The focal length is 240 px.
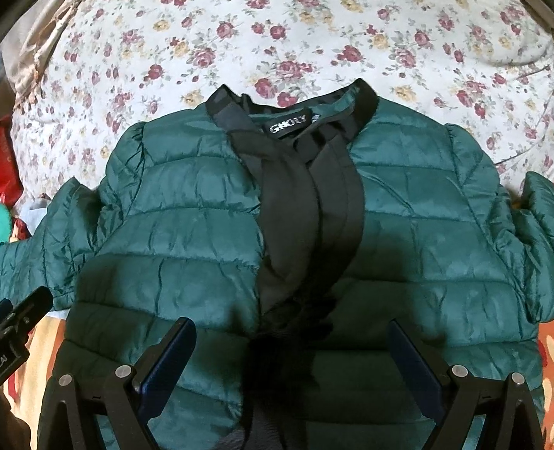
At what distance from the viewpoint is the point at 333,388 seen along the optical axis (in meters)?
0.11

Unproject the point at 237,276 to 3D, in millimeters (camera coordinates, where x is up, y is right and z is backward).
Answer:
(-37, -29, -168)

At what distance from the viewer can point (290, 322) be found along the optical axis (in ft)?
0.45

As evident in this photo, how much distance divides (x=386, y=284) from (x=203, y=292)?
0.13 meters

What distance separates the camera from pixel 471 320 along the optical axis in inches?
4.59

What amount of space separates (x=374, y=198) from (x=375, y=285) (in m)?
0.07

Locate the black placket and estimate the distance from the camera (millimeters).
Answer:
(312, 212), 168 millimeters

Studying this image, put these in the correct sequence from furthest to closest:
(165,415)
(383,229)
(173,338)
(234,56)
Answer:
(234,56) → (383,229) → (165,415) → (173,338)

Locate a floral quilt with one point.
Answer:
(285, 37)

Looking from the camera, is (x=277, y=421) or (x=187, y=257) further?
(x=187, y=257)

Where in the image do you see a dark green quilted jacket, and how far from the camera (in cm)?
(192,250), 18.3 cm

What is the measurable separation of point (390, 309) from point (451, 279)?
0.185ft

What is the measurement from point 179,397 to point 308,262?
126 mm

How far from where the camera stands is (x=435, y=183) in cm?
17.3

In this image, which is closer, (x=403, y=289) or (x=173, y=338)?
(x=173, y=338)

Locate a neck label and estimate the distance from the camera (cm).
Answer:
[291, 126], 21.1 cm

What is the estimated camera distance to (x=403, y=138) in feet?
0.63

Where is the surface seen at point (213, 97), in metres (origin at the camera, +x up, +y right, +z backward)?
(0.138, -0.068, -0.223)

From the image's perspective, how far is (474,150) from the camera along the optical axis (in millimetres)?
176

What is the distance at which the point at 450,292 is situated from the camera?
133 millimetres

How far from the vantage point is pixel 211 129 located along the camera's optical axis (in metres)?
0.22
